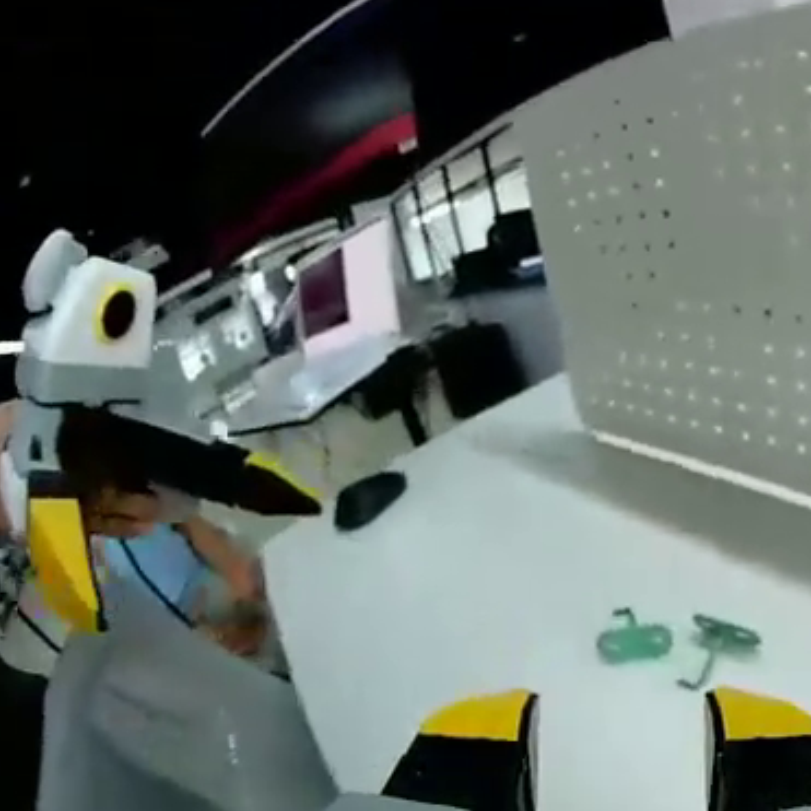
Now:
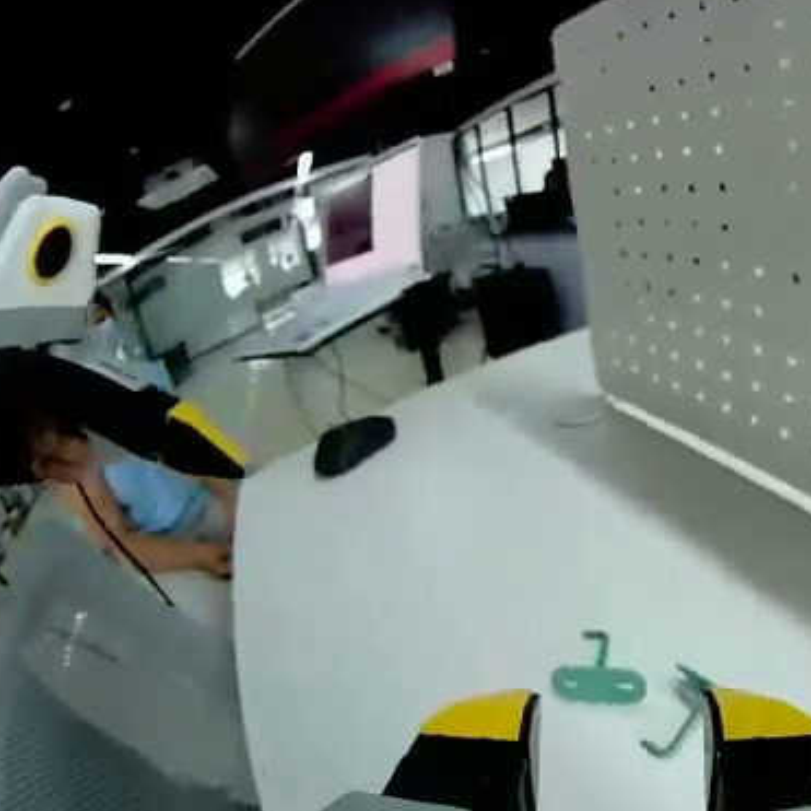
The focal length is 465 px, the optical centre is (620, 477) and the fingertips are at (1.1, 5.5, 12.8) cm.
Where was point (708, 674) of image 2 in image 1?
[724, 619]
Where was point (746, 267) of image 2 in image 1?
[708, 307]
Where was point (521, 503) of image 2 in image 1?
[537, 526]
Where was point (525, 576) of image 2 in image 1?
[553, 578]
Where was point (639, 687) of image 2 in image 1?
[666, 640]
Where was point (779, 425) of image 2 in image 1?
[752, 433]
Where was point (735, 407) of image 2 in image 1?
[710, 424]
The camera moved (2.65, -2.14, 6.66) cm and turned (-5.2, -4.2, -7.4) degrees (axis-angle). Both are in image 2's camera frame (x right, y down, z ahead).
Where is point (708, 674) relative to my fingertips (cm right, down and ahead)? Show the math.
Match in image 1: (724, 619)
Lens distortion: large, but it has little effect on this depth
Without the rotation = (724, 619) rotated by (5.2, 4.2, 7.4) degrees = (741, 590)
Disparity in y = 590 − 674 = -84 px
Pixels from centre = 590 − 477 = 113 px
Depth = (focal length × move down − pixels from centre × move ahead) ÷ disparity = (465 × (-2.14) − 113 × 6.66) ÷ (-84) = (-995.1 − 752.58) ÷ (-84) = -1747.68 ÷ (-84) = 20.8 cm
Right of the camera ≈ 4.3 cm
Down from the camera ≈ 9.5 cm
Offset = (right, down, depth) − fingertips = (4.3, 9.5, 20.8) − (1.1, 5.5, 12.8) = (3.2, 4.0, 8.0) cm
Between the fingers? no
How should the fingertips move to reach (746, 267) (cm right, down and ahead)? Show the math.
Match in image 1: (708, 307)
Lens distortion: too large to triangulate
Depth by eye ≈ 25.1 cm
Right of the camera ≈ 7.6 cm
Down from the camera ≈ -12.6 cm
Offset = (right, down, depth) − fingertips = (7.6, -12.6, 25.1) − (1.1, 5.5, 12.8) = (6.5, -18.1, 12.3) cm
Between the fingers? no
